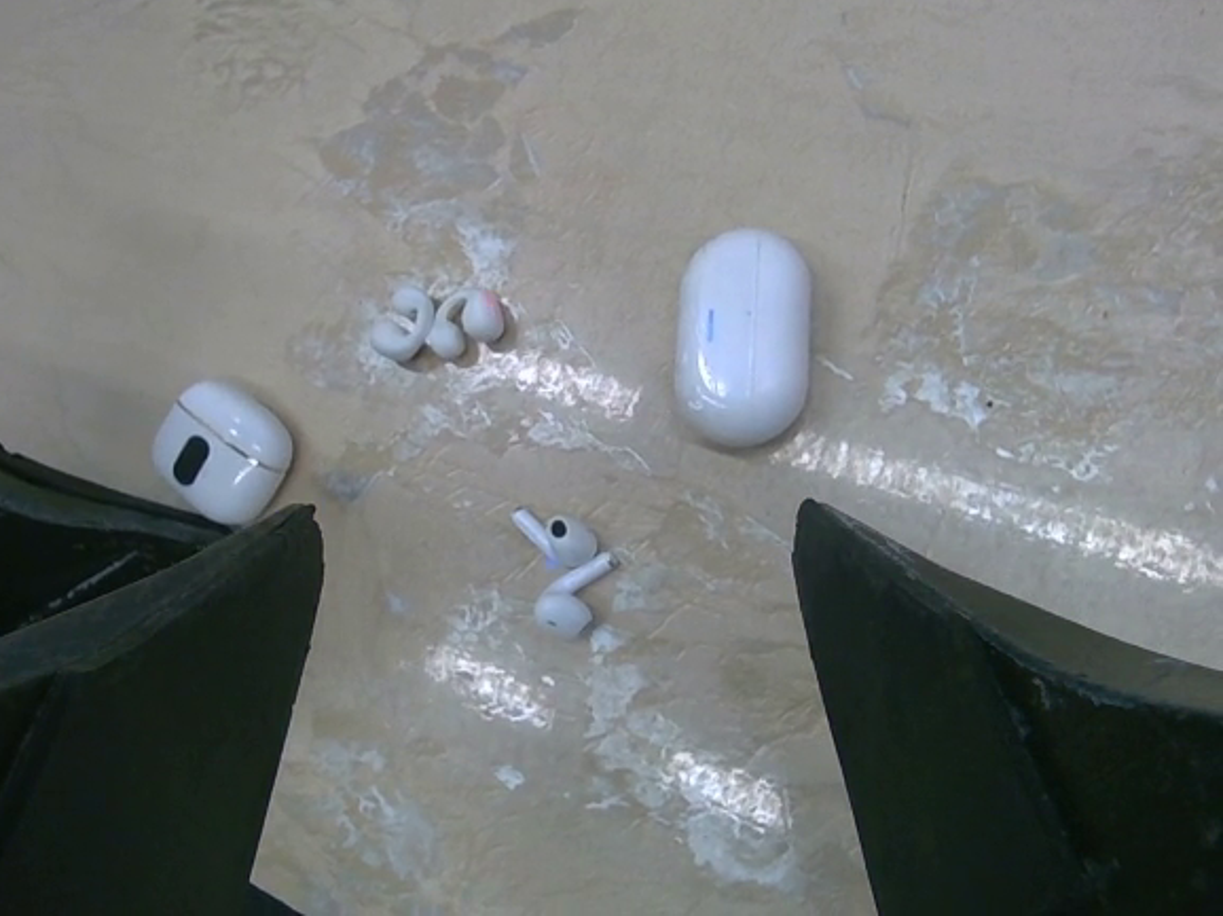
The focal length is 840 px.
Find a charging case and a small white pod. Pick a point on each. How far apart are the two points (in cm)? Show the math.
Charging case: at (223, 449), depth ≈ 29.7 cm
Small white pod: at (741, 375), depth ≈ 24.2 cm
Gap across the image ≈ 17.5 cm
Depth gap = 29.7 - 24.2 = 5.5 cm
Distance = √(gap across the image² + depth gap²) = √(17.5² + 5.5²) = 18.3 cm
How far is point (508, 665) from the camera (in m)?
0.273
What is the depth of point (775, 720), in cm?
24.4
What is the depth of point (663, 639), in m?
0.259
